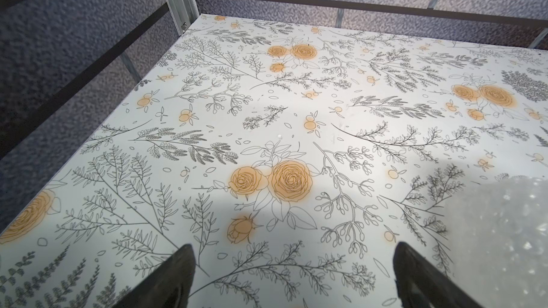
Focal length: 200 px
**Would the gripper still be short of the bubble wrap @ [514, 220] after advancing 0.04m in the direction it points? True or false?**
false

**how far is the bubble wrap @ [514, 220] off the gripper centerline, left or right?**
right: 4.8in

